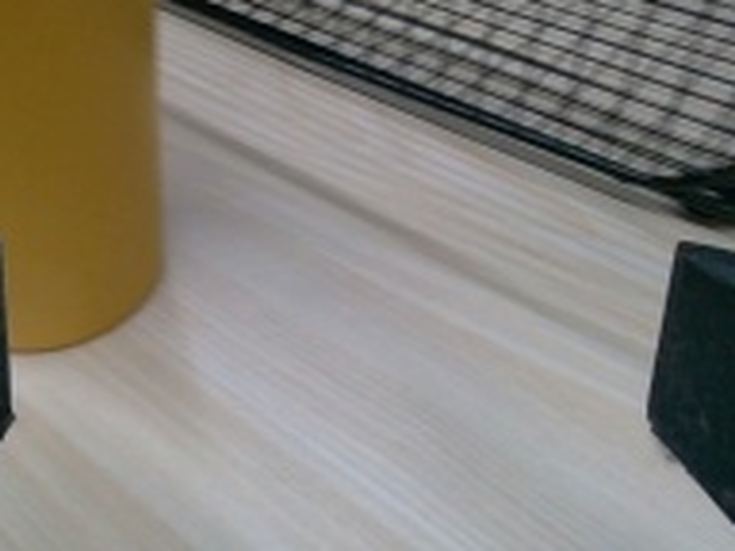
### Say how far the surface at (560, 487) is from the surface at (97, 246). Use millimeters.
107

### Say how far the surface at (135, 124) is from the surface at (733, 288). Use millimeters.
117

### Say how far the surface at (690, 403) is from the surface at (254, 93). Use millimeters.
205

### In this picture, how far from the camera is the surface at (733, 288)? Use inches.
3.5

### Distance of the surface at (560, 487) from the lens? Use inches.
6.9

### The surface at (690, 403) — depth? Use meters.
0.096

